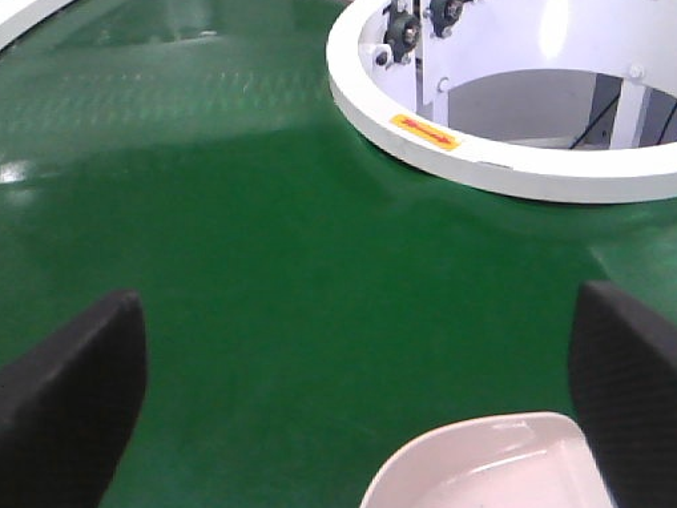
[request] Straight-line distance, gripper fingertips to the pale pinkish-beige plastic dustpan at column 483, row 470? No need to be exact.
[reply] The gap is 14 inches.
